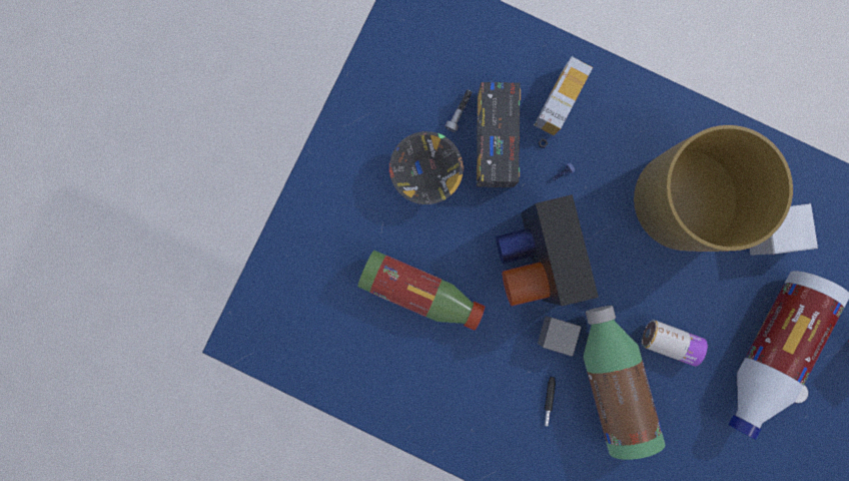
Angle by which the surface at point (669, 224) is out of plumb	1°
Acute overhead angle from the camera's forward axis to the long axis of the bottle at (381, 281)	66°
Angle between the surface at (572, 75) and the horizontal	0°
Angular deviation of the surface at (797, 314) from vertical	50°
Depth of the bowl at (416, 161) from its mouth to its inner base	35 mm
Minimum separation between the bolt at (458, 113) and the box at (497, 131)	7 mm
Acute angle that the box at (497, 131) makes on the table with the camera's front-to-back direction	1°
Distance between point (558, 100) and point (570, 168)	80 mm
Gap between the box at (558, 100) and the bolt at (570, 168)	37 mm
